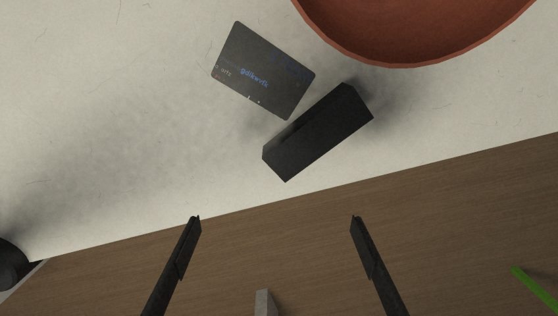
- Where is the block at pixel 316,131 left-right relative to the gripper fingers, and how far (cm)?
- From here, 3.7 cm right.
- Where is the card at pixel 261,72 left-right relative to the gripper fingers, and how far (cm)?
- From here, 1.3 cm left.
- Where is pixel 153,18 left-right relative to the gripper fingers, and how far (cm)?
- From here, 10.4 cm left.
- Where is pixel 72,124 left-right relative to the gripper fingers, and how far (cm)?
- From here, 20.7 cm left.
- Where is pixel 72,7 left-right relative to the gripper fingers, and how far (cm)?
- From here, 17.0 cm left.
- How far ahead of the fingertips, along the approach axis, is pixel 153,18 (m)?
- Roughly 0.105 m.
